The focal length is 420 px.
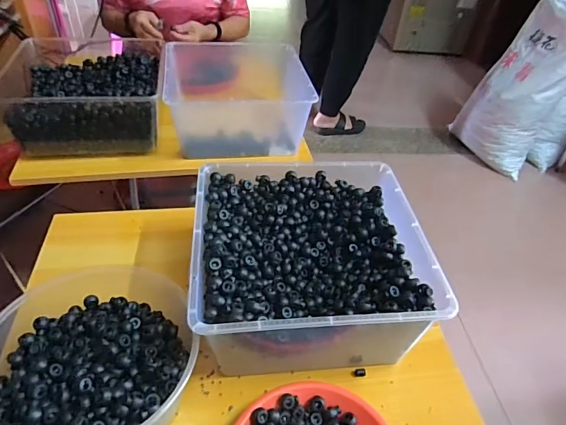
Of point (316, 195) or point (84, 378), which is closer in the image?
point (84, 378)

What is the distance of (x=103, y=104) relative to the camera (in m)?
0.793

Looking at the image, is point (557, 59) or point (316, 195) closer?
point (316, 195)

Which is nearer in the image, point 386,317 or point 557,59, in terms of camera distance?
point 386,317

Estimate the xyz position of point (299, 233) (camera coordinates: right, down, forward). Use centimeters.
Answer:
(2.6, 3.1, 62.6)

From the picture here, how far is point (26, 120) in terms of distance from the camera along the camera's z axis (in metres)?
0.791

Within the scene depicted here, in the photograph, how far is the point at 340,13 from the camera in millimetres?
1548

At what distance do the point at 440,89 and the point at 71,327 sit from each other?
253.2 centimetres

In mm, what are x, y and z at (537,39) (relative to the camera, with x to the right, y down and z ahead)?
(864, -589, 1420)

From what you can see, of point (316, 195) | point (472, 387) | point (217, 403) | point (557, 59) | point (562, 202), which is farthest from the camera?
point (562, 202)

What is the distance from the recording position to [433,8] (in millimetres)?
2196

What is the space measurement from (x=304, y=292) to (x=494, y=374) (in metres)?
0.780

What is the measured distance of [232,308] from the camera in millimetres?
485

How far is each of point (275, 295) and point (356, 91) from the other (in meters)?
2.050

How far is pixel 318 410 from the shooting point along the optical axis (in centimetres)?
50.1

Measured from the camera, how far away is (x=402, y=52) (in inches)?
94.57

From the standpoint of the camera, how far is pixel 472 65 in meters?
2.553

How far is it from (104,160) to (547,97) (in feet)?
4.818

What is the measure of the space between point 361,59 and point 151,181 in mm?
894

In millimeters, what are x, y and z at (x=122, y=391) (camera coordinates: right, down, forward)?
(-172, 192, 453)

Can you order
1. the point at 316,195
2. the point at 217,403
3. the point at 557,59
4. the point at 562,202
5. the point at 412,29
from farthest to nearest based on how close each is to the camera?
the point at 412,29 → the point at 562,202 → the point at 557,59 → the point at 316,195 → the point at 217,403

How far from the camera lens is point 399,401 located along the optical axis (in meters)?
0.531

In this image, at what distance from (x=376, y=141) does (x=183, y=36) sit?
0.954 metres
